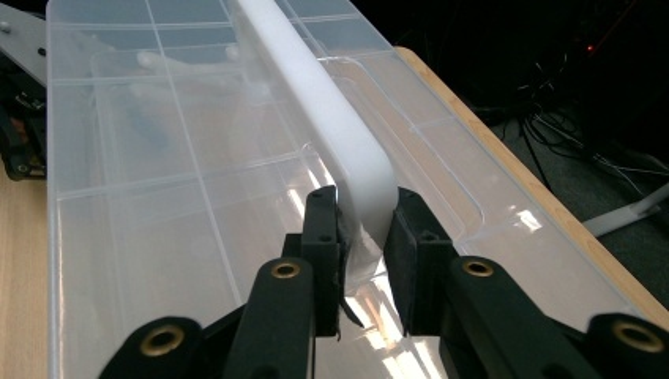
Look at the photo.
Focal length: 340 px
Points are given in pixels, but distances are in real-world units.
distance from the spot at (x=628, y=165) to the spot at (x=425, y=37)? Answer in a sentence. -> Measured in 3D, the distance from the spot at (x=628, y=165) to the spot at (x=425, y=37) is 3.7 ft.
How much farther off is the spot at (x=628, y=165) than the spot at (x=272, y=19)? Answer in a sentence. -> The difference in camera distance, the spot at (x=628, y=165) minus the spot at (x=272, y=19), is 4.6 ft.
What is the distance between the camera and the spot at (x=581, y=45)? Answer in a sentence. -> The camera's distance to the spot at (x=581, y=45) comes out to 5.1 ft.
